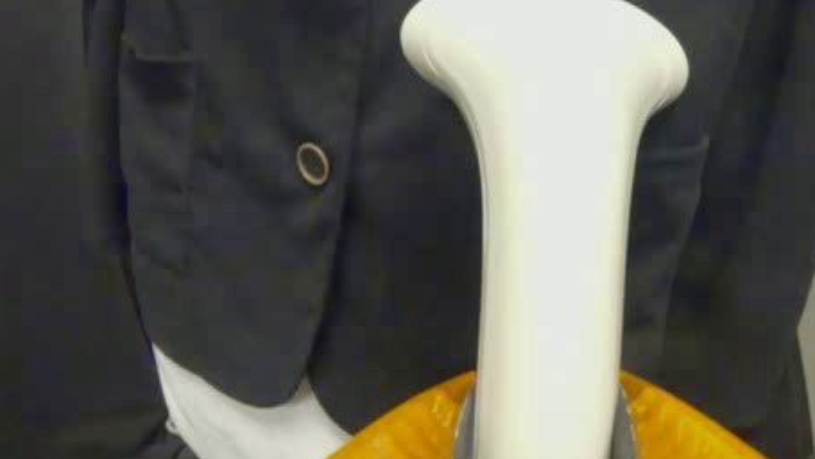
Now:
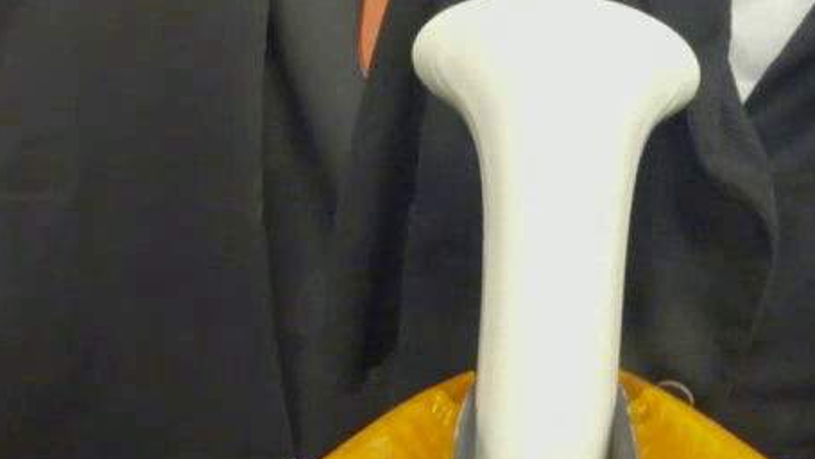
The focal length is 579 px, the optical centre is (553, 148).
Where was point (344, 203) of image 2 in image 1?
[94, 60]
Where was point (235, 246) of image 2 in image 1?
[73, 184]
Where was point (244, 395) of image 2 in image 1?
[107, 342]
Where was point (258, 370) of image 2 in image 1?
[115, 314]
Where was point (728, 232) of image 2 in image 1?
out of view
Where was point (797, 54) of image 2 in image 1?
out of view
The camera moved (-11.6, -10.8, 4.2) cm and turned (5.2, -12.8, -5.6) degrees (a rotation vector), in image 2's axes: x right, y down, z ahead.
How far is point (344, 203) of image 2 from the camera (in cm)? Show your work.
Same point in image 1: (94, 60)
Lens distortion: too large to triangulate
Depth ≈ 34.1 cm
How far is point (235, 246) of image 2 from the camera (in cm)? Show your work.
Same point in image 1: (73, 184)
Lens distortion: too large to triangulate
Depth ≈ 80.5 cm
